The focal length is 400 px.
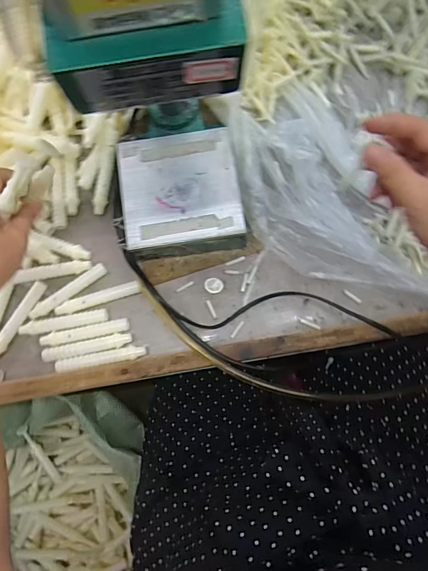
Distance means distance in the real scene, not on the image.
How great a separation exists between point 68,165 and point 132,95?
0.296 m

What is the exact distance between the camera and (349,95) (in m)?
0.478

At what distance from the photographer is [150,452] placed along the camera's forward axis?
51.2 cm

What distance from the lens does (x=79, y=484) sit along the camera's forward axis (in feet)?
2.275

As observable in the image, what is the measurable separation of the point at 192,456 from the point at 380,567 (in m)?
0.284

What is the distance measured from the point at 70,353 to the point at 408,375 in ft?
1.296

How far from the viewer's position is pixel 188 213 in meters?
0.410

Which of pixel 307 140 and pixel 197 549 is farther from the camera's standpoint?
pixel 307 140

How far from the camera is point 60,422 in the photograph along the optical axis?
0.770 metres

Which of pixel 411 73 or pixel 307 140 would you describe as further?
pixel 411 73

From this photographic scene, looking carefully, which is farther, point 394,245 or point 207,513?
point 394,245

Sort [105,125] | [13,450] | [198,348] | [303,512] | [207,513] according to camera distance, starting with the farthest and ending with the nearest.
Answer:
[13,450] > [105,125] > [198,348] > [207,513] > [303,512]

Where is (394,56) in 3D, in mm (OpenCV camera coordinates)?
(214, -272, 471)

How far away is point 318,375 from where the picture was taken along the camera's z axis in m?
0.532

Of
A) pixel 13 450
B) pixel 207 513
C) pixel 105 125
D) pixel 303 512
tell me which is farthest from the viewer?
pixel 13 450

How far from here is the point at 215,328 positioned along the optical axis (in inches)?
17.00

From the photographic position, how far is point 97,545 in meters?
0.682

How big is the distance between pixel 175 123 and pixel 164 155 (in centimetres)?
4.6

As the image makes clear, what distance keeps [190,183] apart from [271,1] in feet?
0.782

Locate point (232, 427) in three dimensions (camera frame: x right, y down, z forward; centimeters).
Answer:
(2.2, 17.3, 48.6)

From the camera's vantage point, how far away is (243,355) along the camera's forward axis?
40.3 centimetres

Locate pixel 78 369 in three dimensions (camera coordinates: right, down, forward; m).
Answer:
(-0.139, 0.086, 0.409)

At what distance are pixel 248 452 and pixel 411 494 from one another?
159 mm
